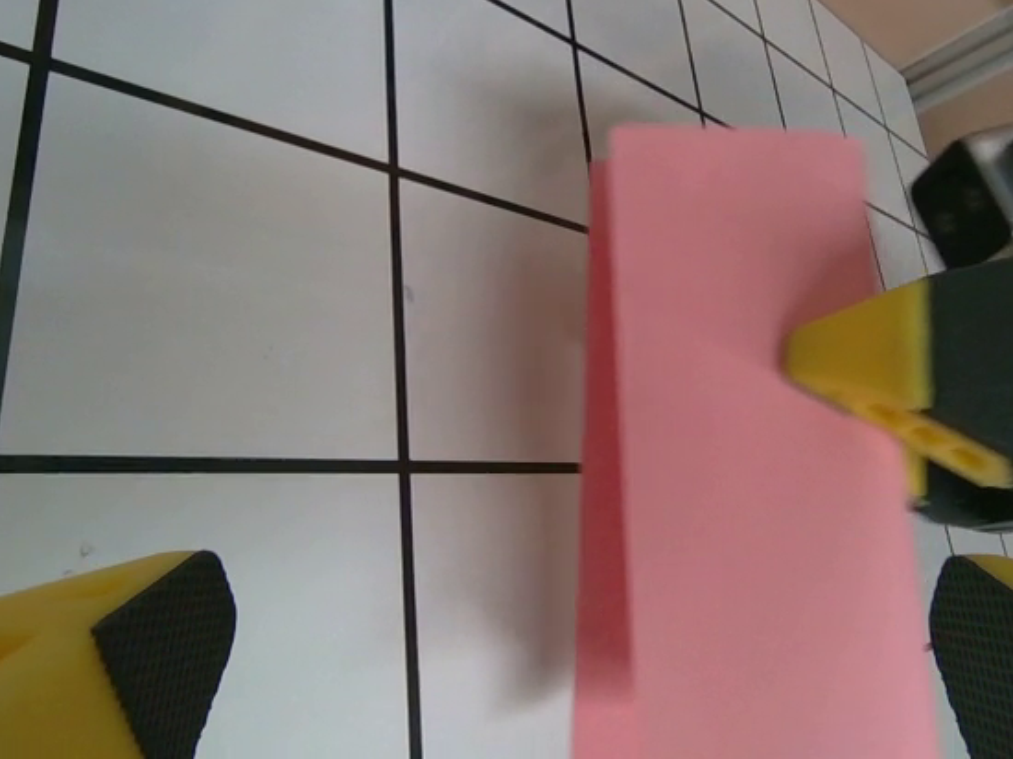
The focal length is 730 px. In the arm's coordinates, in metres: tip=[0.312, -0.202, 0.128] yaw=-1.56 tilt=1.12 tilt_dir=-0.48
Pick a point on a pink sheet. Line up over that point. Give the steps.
Pink sheet: pixel (752, 612)
Going straight down, the gripper lands at: (227, 628)
Error right in the picture ≈ 0.099 m
Error up in the picture ≈ 0.005 m
Picture right, in the arm's axes = (cos(yaw), sin(yaw)) = (cos(-1.56), sin(-1.56)) = (0.011, -1.000)
Picture up, in the arm's axes = (-sin(yaw), cos(yaw)) = (1.000, 0.011)
Move = error right × picture right + error up × picture up = 0.099 × (0.011, -1.000) + 0.005 × (1.000, 0.011) = (0.006, -0.099) m
Goal = tip + move = (0.312, -0.202) + (0.006, -0.099) = (0.318, -0.301) m
Length of the move = √(0.006² + (-0.099)²) = 0.099 m
Lined up already (within 0.02 m)? 0.099 ≥ 0.02, so no
